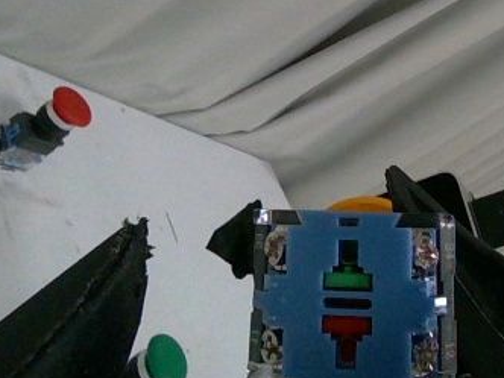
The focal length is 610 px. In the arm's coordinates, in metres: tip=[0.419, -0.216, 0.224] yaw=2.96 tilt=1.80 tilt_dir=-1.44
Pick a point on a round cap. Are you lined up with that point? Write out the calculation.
Round cap: at (166, 355)
Going straight down, the gripper lands at: (386, 230)
Offset right in the image ~ 0.089 m (as if seen from straight overhead; perspective puts the point's pixel left of the landing spot)
Offset up in the image ~ 0.303 m (as if seen from straight overhead; perspective puts the point's pixel below the landing spot)
Image right, in the arm's axes = (cos(yaw), sin(yaw)) = (cos(2.96), sin(2.96)) = (-0.984, 0.181)
Image up, in the arm's axes = (-sin(yaw), cos(yaw)) = (-0.181, -0.984)
Move = offset right * image right + offset up * image up = 0.089 * (-0.984, 0.181) + 0.303 * (-0.181, -0.984) = (-0.142, -0.282) m
Goal = tip + move = (0.419, -0.216) + (-0.142, -0.282) = (0.277, -0.498) m
Length of the move = sqrt((-0.142)**2 + (-0.282)**2) = 0.316 m
Lined up (within 0.02 m)? 0.316 >= 0.02, so no
